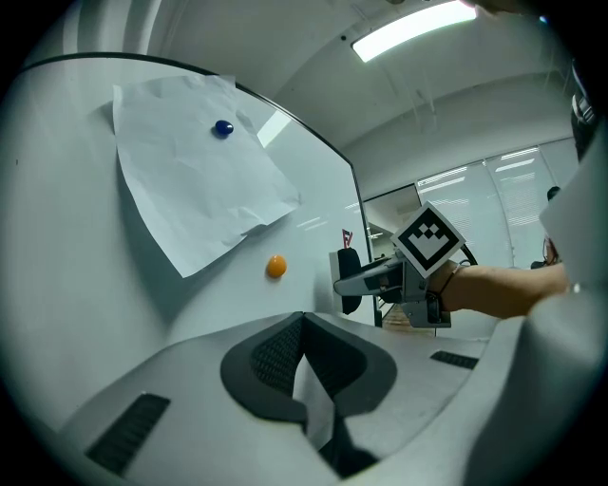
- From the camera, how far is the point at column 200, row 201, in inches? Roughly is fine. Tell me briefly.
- Around 5 inches.
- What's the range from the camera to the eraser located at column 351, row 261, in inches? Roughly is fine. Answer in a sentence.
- I'd estimate 10 inches.
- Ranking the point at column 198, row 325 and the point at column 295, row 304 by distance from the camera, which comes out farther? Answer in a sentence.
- It would be the point at column 295, row 304.
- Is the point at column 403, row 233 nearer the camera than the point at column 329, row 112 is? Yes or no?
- Yes
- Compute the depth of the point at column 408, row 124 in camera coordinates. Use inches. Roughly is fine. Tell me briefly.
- Around 62 inches.
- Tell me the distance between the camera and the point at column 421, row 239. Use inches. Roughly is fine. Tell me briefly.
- Depth: 5 inches.
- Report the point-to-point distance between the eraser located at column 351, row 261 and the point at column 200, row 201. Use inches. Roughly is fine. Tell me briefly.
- Somewhere around 9 inches.
